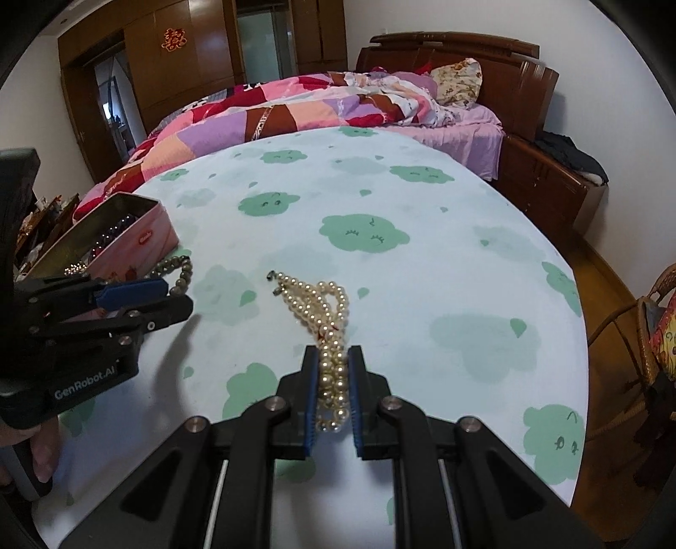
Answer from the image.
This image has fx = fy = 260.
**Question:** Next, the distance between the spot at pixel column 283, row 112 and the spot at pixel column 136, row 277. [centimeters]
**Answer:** 84.5 centimeters.

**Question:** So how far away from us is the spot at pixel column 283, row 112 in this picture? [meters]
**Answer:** 0.760 meters.

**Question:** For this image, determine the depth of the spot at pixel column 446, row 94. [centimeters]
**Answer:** 98.4 centimeters.

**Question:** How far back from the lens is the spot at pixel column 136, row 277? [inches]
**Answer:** 7.3 inches.

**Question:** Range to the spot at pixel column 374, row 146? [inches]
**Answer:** 12.0 inches.

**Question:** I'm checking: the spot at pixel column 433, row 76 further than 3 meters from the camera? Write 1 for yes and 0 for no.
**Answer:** 0

